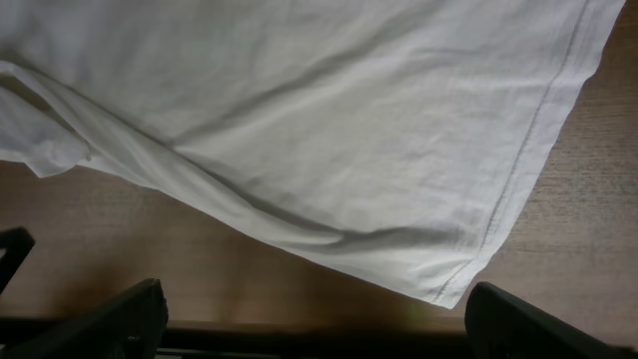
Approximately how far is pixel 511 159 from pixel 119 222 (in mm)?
353

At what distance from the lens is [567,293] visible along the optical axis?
28.0 centimetres

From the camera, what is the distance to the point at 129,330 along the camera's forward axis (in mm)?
77

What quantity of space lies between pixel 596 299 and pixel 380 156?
0.763ft

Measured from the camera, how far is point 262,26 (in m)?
0.216

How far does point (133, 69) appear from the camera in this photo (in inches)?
9.59

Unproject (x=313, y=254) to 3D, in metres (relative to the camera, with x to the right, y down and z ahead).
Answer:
(-0.002, 0.071, 0.302)

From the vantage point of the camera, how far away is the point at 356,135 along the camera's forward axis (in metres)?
0.242

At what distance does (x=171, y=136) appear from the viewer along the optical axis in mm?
265

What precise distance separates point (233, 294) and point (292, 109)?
0.215 metres

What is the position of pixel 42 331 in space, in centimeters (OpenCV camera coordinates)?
(-37.1, 20.8, 43.4)

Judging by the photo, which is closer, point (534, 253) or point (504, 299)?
point (504, 299)

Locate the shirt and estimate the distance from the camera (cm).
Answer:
[450, 284], 29.4 cm

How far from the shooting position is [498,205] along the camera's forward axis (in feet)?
0.824

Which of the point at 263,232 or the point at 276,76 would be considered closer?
the point at 276,76

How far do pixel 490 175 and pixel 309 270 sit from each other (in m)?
0.179

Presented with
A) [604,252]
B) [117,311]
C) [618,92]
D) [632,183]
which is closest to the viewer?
[117,311]

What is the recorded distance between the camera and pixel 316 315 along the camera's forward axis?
0.339m
